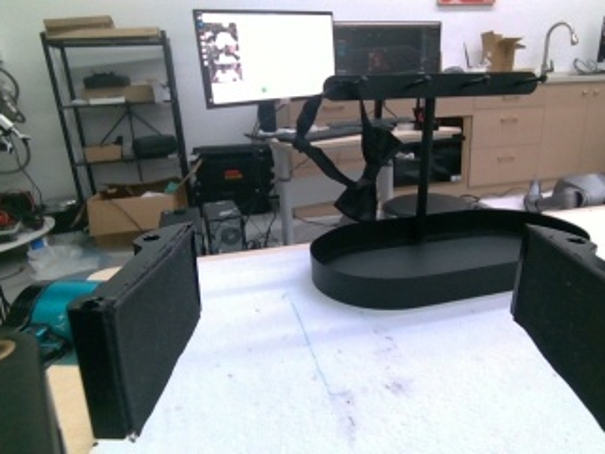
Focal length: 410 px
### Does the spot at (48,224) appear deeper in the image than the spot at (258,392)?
yes

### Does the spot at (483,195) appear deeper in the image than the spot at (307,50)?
yes

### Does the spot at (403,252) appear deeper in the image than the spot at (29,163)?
no

